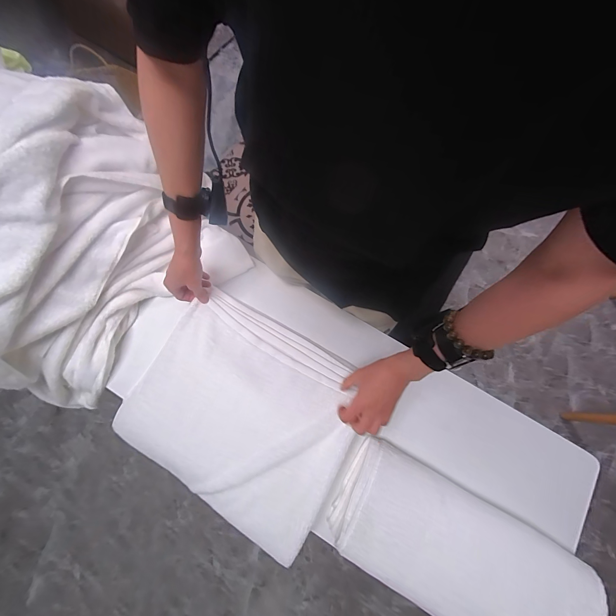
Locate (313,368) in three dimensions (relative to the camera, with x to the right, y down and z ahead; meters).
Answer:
(0.012, 0.119, 0.574)

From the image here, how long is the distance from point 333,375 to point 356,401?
0.313 ft

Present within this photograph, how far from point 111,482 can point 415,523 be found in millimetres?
1317

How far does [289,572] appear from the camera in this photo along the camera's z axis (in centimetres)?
113.2

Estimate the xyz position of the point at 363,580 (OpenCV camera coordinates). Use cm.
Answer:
(22.2, 108.0, 115.3)

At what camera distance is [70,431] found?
129.7 cm

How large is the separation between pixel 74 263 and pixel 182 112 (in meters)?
0.363

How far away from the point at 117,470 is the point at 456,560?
4.463ft

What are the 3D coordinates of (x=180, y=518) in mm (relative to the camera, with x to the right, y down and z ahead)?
(-521, 860, 1188)

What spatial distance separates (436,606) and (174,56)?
81.3cm

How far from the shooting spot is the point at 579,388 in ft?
4.241

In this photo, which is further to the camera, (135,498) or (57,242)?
(135,498)

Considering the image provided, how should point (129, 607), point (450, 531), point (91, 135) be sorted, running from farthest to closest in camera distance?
1. point (129, 607)
2. point (91, 135)
3. point (450, 531)

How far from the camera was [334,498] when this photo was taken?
54.6 centimetres

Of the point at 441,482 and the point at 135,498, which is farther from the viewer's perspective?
the point at 135,498

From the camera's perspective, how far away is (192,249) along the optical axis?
19.37 inches

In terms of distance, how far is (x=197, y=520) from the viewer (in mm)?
1170

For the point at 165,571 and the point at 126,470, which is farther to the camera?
the point at 126,470

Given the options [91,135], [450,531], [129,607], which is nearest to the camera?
[450,531]

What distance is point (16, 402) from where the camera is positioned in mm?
1347

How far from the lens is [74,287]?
54.3 cm

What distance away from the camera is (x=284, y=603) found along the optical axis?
3.575 ft

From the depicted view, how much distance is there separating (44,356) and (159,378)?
0.733 ft
